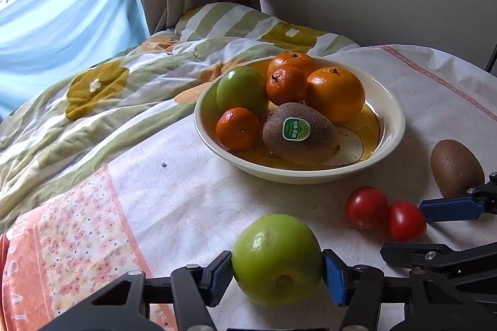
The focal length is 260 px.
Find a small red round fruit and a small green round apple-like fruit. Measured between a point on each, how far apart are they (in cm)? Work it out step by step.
Small red round fruit: pixel (366, 204), depth ≈ 17.6 cm
Small green round apple-like fruit: pixel (277, 261), depth ≈ 12.3 cm
Offset in the image plane ≈ 6.7 cm
Depth offset = 17.6 - 12.3 = 5.3 cm
Distance = √(offset in the image plane² + depth offset²) = √(6.7² + 5.3²) = 8.5 cm
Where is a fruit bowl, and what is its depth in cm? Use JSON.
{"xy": [372, 134], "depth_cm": 24.2}
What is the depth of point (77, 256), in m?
0.180
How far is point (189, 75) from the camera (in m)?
0.660
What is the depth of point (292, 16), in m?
1.089
